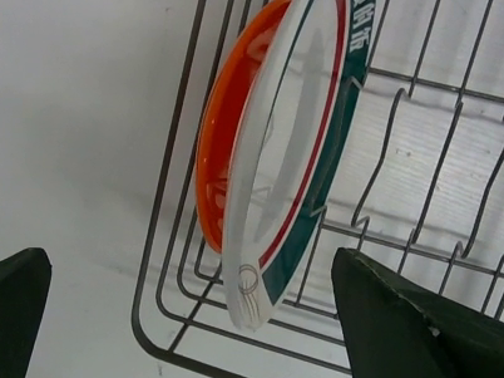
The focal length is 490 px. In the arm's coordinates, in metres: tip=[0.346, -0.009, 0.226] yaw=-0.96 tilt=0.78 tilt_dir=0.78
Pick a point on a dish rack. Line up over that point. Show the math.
Dish rack: pixel (463, 170)
Where the gripper would land: (248, 187)
Gap right in the image ≈ 0.147 m
Gap up in the image ≈ 0.014 m
Image right, in the arm's axes = (cos(yaw), sin(yaw)) = (cos(-0.96), sin(-0.96)) = (0.574, -0.819)
Image up, in the arm's axes = (-sin(yaw), cos(yaw)) = (0.819, 0.574)
Move = gap right × image right + gap up × image up = 0.147 × (0.574, -0.819) + 0.014 × (0.819, 0.574) = (0.096, -0.112) m
Target = tip + move = (0.346, -0.009) + (0.096, -0.112) = (0.442, -0.121) m
Distance to move = √(0.096² + (-0.112)²) = 0.148 m
Lined up before the move (within 0.02 m)? 0.148 ≥ 0.02, so no
